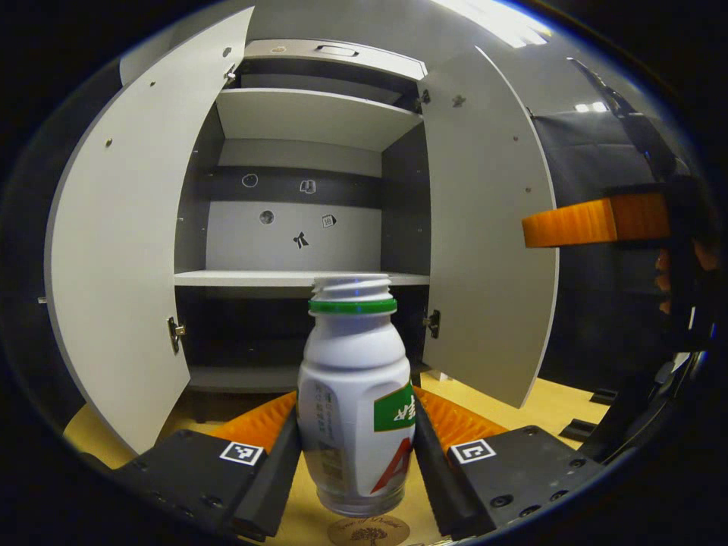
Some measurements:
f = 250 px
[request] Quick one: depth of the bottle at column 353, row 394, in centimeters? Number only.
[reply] 8.4
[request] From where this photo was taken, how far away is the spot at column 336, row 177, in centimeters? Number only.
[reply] 68.0
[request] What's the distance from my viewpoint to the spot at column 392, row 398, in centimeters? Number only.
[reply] 8.8
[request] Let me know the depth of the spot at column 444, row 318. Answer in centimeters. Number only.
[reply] 43.8
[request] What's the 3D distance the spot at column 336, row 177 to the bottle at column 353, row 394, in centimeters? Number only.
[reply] 71.3
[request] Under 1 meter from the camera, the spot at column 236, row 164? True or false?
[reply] True.
